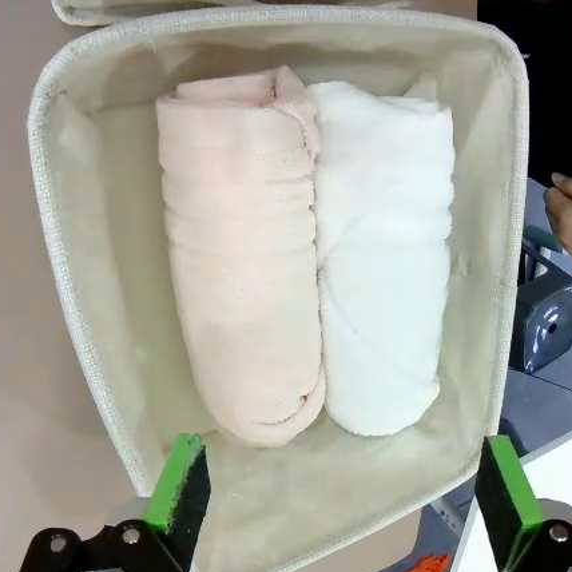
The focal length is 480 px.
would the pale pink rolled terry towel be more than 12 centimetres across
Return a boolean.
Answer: false
